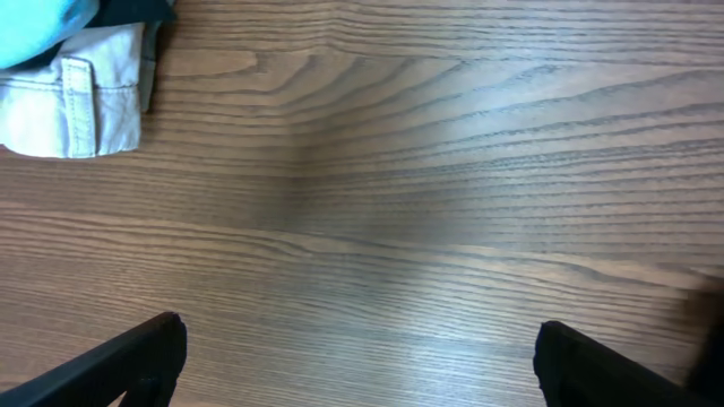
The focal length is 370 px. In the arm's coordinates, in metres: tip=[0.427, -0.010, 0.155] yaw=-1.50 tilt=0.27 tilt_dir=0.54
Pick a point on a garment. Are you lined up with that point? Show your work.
Garment: at (39, 22)
Going straight down, the gripper lands at: (391, 203)
Gap right in the image ≈ -0.145 m
Gap up in the image ≈ 0.093 m
Image right, in the arm's axes = (cos(yaw), sin(yaw)) = (cos(-1.50), sin(-1.50)) = (0.071, -0.997)
Image up, in the arm's axes = (-sin(yaw), cos(yaw)) = (0.997, 0.071)
Move = gap right × image right + gap up × image up = -0.145 × (0.071, -0.997) + 0.093 × (0.997, 0.071) = (0.082, 0.151) m
Goal = tip + move = (0.427, -0.010) + (0.082, 0.151) = (0.509, 0.141) m
Length of the move = √(0.082² + 0.151²) = 0.172 m
Lined up (within 0.02 m)? 0.172 ≥ 0.02, so no
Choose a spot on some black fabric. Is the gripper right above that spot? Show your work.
Black fabric: at (114, 17)
Going straight down, the gripper lands at: (391, 203)
Gap right in the image ≈ -0.132 m
Gap up in the image ≈ 0.103 m
Image right, in the arm's axes = (cos(yaw), sin(yaw)) = (cos(-1.50), sin(-1.50)) = (0.071, -0.997)
Image up, in the arm's axes = (-sin(yaw), cos(yaw)) = (0.997, 0.071)
Move = gap right × image right + gap up × image up = -0.132 × (0.071, -0.997) + 0.103 × (0.997, 0.071) = (0.093, 0.139) m
Goal = tip + move = (0.427, -0.010) + (0.093, 0.139) = (0.520, 0.129) m
Length of the move = √(0.093² + 0.139²) = 0.167 m
Lined up (within 0.02 m)? 0.167 ≥ 0.02, so no
